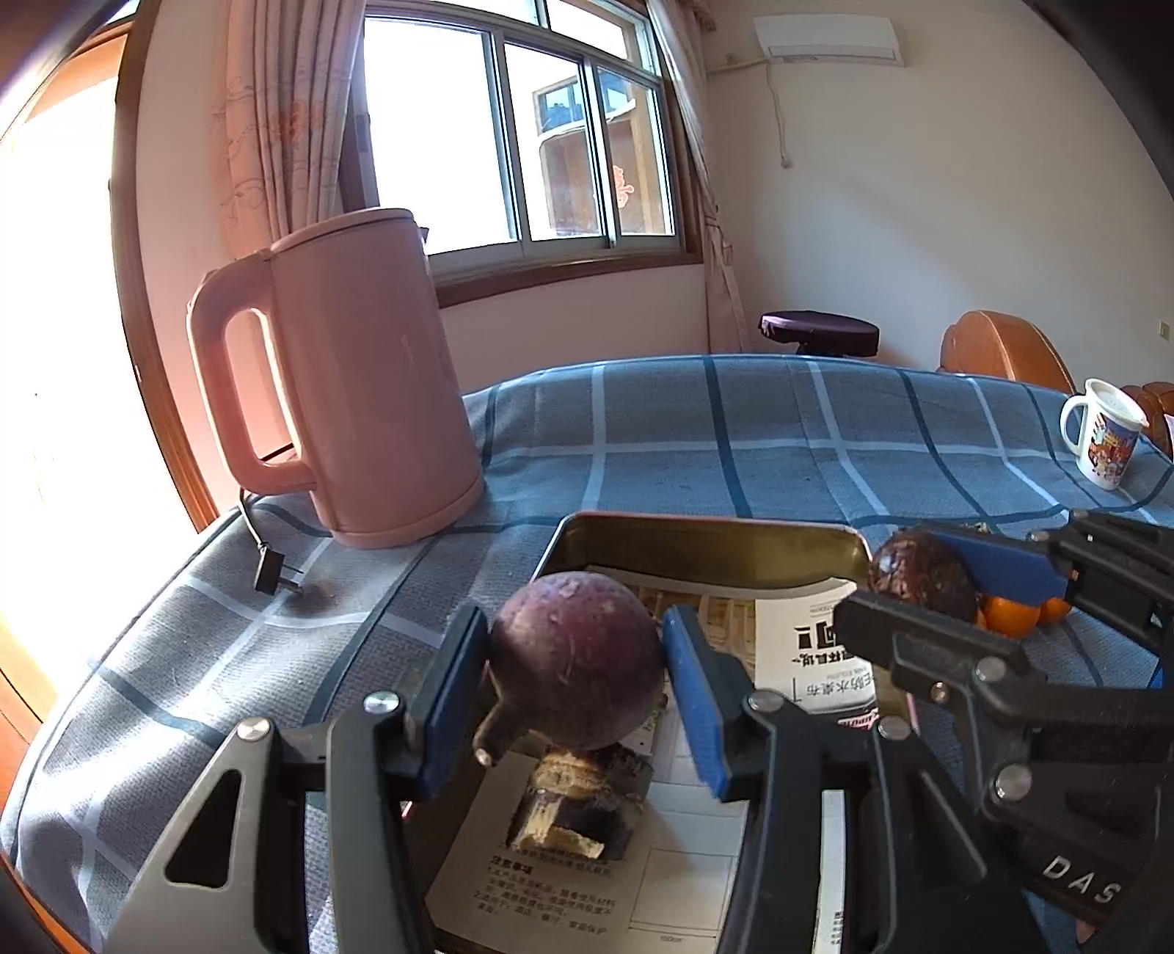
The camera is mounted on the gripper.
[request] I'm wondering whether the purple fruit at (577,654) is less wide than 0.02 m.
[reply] No
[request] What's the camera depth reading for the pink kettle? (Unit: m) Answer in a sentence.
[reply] The picture puts the pink kettle at a depth of 0.231 m.
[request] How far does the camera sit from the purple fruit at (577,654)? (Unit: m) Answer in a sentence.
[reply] From the lens, the purple fruit at (577,654) is about 0.102 m away.
